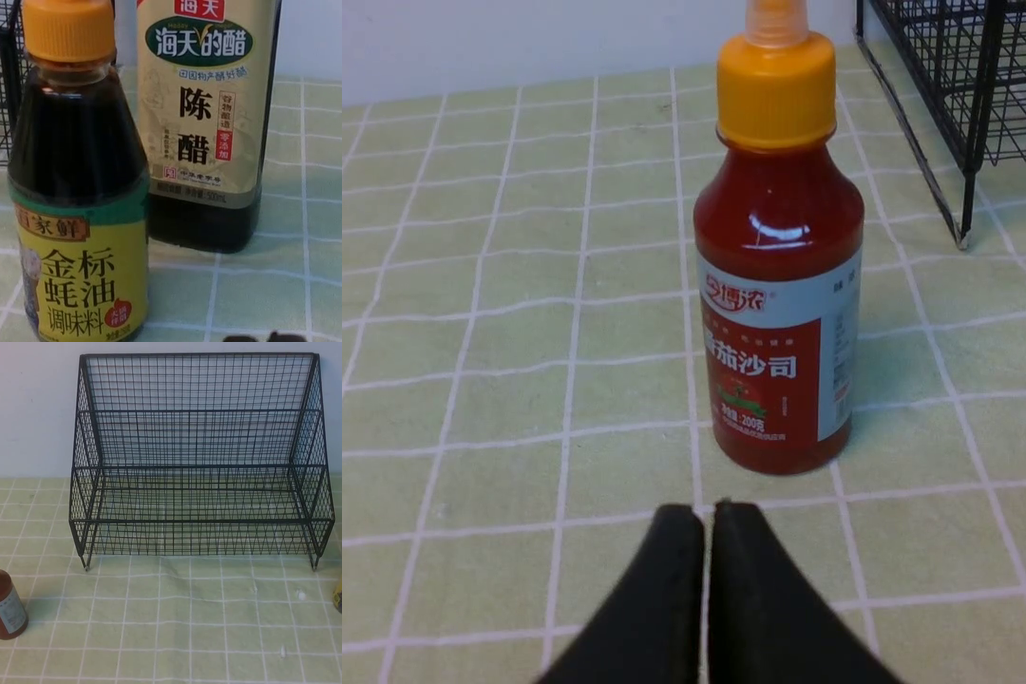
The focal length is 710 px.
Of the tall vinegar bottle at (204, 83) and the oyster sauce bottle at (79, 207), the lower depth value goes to the oyster sauce bottle.
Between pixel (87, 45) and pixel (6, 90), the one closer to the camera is pixel (87, 45).
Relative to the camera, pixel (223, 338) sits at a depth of 336 mm.
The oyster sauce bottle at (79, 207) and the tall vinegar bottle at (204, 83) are 94 mm apart.
